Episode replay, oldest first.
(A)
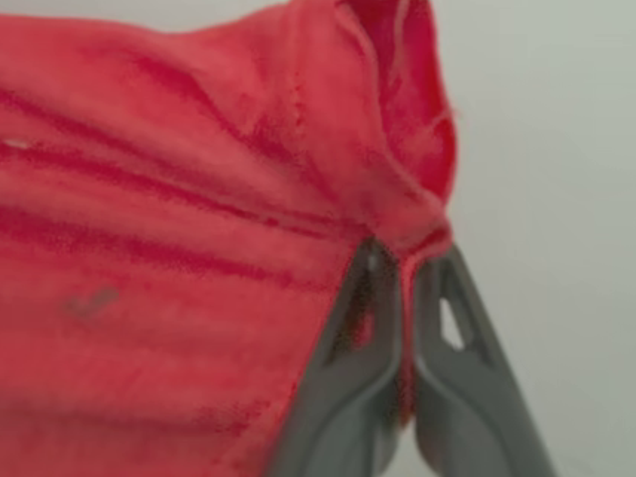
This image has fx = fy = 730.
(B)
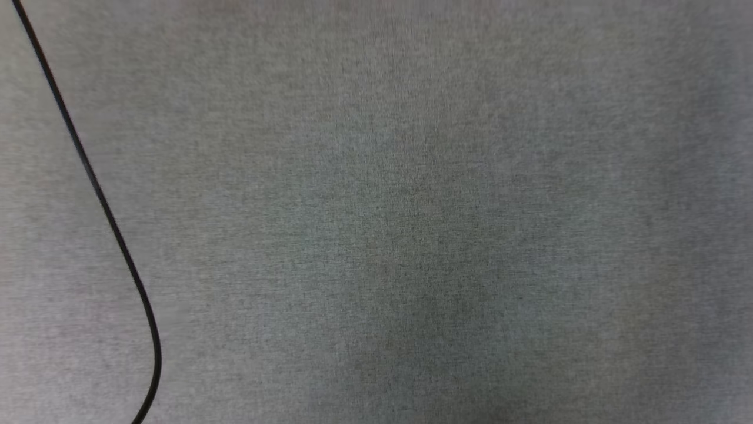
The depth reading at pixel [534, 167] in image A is 28.3 centimetres.
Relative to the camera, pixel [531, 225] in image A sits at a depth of 29.6 centimetres.
